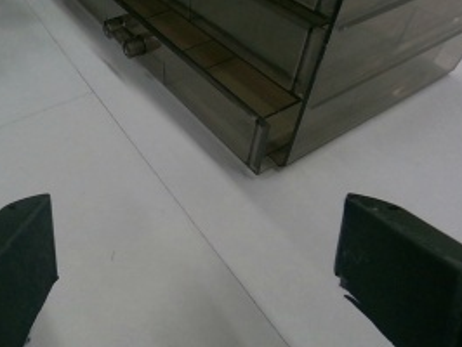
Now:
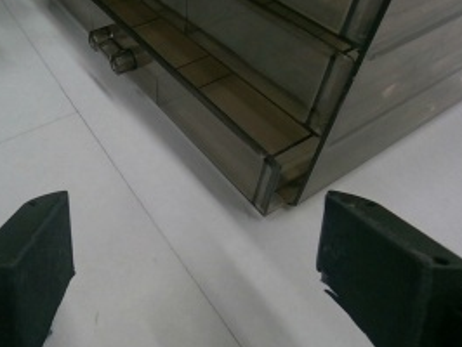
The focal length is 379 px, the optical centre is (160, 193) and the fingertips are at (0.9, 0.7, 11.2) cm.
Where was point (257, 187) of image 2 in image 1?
[250, 148]
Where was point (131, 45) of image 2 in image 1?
[141, 32]
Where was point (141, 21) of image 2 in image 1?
[151, 14]
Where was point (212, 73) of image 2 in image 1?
[214, 56]
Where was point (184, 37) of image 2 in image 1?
[190, 24]
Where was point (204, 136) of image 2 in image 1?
[205, 109]
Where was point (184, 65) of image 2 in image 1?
[190, 47]
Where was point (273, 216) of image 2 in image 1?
[265, 175]
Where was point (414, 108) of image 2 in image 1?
[389, 82]
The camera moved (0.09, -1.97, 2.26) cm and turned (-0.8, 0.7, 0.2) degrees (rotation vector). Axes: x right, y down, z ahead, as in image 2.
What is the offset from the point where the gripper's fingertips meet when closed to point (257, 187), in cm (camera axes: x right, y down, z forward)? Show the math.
In image 1: (250, 148)
Lens distortion: small
Corrected for the turn = (250, 148) rotated by (0.8, -0.7, -0.2) degrees = (245, 142)
Disparity in y = 142 − 187 = -45 px
Pixels from centre = 142 − 193 = -51 px
Depth = (focal length × move down − pixels from centre × move ahead) ÷ disparity = (379 × (-1.97) − (-51) × 2.26) ÷ (-45) = (-746.63 − (-115.26)) ÷ (-45) = -631.37 ÷ (-45) = 14.0 cm
Right of the camera = (x − centre x) × depth ÷ focal length = (257 − 160) × 14.0 ÷ 379 = 3.6 cm
Down from the camera = (y − centre y) × depth ÷ focal length = (187 − 193) × 14.0 ÷ 379 = -0.2 cm
Offset = (right, down, depth) − fingertips = (3.6, -0.2, 14.0) − (0.9, 0.7, 11.2) = (2.7, -0.9, 2.8) cm
Between the fingers? no
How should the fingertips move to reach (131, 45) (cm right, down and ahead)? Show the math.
In image 1: (141, 32)
Lens distortion: small, but the parallax is too slight for a reliable depth
Depth by eye ≈ 18.8 cm
Right of the camera = (x − centre x) × depth ÷ focal length = (131 − 160) × 18.8 ÷ 379 = -1.4 cm
Down from the camera = (y − centre y) × depth ÷ focal length = (45 − 193) × 18.8 ÷ 379 = -7.3 cm
Offset = (right, down, depth) − fingertips = (-1.4, -7.3, 18.8) − (0.9, 0.7, 11.2) = (-2.3, -8.0, 7.6) cm
Between the fingers? no
